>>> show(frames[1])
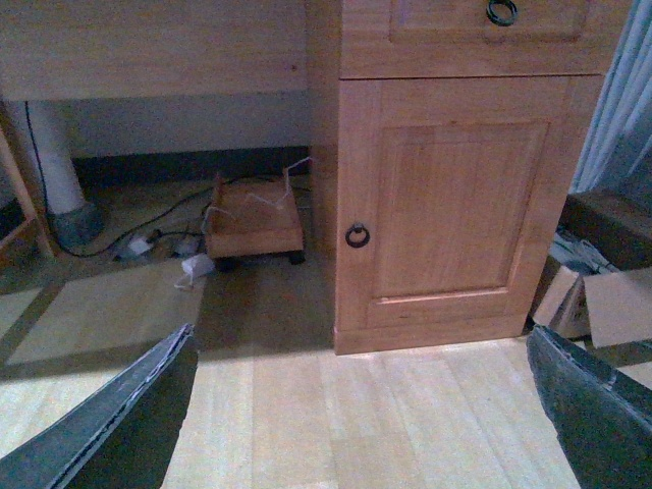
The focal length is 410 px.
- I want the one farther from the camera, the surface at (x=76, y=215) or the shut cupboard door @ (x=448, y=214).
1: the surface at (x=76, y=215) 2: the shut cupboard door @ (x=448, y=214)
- 1: the surface at (x=76, y=215)
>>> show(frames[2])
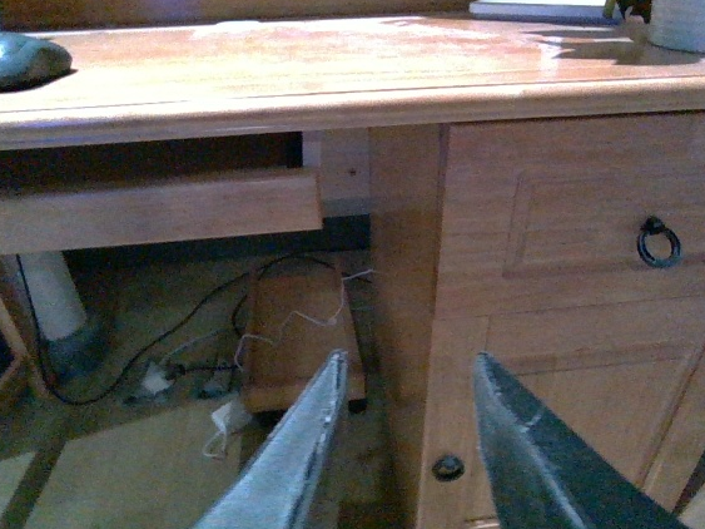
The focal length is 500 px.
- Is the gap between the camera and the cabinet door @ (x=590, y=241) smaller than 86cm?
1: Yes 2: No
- 1: Yes
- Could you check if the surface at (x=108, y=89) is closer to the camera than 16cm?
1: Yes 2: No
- 2: No
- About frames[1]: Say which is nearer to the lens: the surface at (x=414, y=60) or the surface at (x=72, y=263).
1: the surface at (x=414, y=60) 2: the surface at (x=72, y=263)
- 1: the surface at (x=414, y=60)
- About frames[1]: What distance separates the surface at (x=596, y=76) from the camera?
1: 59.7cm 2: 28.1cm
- 1: 59.7cm
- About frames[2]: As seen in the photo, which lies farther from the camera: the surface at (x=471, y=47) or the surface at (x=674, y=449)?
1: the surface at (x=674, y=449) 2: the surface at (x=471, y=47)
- 1: the surface at (x=674, y=449)
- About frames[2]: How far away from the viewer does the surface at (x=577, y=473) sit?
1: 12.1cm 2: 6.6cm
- 2: 6.6cm
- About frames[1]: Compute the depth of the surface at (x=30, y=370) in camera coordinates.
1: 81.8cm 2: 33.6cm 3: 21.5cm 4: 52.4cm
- 1: 81.8cm
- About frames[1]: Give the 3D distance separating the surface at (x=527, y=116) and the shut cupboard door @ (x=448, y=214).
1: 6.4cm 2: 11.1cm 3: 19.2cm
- 3: 19.2cm
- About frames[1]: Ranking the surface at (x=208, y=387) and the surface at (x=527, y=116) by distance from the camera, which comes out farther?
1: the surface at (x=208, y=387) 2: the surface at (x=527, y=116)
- 1: the surface at (x=208, y=387)
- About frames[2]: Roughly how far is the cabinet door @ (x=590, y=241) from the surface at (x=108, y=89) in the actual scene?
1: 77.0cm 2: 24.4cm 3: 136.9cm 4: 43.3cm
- 4: 43.3cm
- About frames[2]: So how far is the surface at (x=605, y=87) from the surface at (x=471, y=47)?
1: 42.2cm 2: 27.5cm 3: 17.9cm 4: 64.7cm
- 3: 17.9cm
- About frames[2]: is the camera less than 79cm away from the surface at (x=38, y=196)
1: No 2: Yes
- 2: Yes
